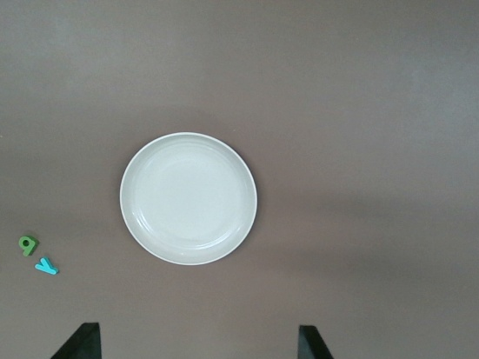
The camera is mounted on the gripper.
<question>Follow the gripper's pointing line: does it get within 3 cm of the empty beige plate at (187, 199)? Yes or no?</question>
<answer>no</answer>
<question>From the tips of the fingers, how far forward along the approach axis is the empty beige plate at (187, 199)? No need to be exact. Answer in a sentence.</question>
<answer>The fingertips would draw even with the empty beige plate at (187, 199) after a forward move of 14 in.</answer>
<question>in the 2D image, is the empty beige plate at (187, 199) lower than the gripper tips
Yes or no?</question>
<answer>No.</answer>
